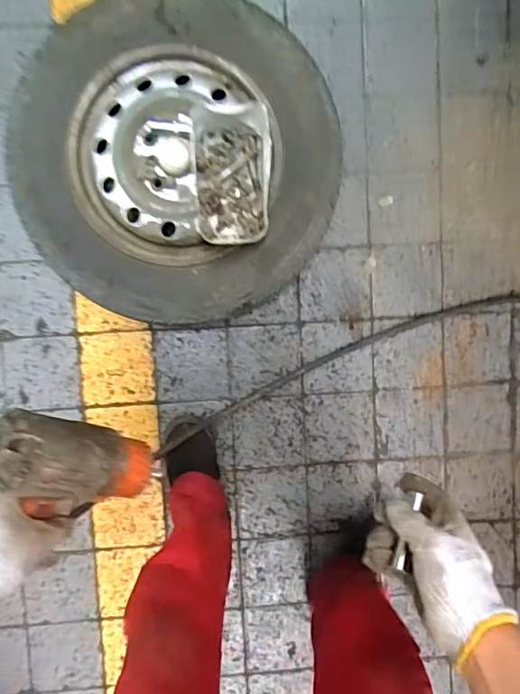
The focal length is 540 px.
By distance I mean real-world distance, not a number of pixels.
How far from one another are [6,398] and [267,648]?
0.78 m

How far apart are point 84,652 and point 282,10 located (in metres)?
1.42

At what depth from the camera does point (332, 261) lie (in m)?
1.15

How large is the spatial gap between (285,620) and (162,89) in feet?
3.65

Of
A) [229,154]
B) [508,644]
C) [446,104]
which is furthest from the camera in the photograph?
[446,104]

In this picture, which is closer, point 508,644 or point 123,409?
point 508,644

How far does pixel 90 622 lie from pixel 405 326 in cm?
93.6

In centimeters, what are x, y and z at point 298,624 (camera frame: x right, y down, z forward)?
(8.5, 61.5, 120.4)

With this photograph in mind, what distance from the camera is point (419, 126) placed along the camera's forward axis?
1.13 m

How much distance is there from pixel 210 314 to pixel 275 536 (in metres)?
0.52

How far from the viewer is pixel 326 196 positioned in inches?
38.43

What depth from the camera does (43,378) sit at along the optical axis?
1.14 metres

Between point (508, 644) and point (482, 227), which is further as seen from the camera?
point (482, 227)

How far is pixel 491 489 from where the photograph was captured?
121.5 cm

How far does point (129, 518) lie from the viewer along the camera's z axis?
1.18m

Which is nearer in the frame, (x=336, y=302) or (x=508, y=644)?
(x=508, y=644)

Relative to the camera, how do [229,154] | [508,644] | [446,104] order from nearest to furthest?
[508,644], [229,154], [446,104]

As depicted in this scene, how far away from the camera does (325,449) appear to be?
117.6cm

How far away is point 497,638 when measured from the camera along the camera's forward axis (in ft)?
1.42

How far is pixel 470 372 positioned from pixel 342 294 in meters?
0.33

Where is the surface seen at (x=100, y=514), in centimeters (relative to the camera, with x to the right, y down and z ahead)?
(-34.2, 36.0, 116.7)

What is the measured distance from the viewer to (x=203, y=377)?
3.770 feet

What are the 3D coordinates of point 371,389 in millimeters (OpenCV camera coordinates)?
(240, 92, 1171)
